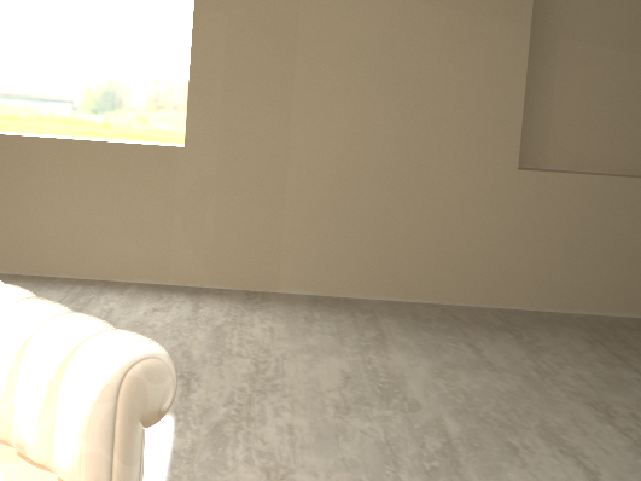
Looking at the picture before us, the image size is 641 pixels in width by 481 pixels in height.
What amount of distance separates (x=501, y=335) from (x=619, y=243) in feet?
2.88

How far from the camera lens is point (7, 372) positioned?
1.59m

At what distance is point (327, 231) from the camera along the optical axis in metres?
4.68

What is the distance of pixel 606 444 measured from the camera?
3.05 metres

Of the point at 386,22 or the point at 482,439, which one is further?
the point at 386,22

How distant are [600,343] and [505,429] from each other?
132 centimetres

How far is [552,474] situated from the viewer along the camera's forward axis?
277cm

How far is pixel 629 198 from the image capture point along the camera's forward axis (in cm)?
478

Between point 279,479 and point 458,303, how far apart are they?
7.76 feet

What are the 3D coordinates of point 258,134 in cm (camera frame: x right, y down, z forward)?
(-26, -45, 459)

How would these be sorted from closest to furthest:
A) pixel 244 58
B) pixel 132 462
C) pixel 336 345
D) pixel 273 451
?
pixel 132 462, pixel 273 451, pixel 336 345, pixel 244 58

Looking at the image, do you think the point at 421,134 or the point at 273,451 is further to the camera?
the point at 421,134

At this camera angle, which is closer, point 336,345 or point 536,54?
point 336,345

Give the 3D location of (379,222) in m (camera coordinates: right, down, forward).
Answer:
(0.25, -0.08, 4.70)

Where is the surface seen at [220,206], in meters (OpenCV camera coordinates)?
(-0.43, -0.15, 4.63)

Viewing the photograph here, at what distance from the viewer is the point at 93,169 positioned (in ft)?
14.9

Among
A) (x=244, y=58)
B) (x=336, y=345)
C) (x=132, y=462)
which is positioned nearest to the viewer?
(x=132, y=462)

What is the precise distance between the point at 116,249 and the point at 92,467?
3.23 m

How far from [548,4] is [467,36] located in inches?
17.2

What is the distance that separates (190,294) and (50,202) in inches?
29.0

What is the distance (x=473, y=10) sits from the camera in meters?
4.60

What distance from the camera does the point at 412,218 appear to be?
4.71 m

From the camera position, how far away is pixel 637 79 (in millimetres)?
4852
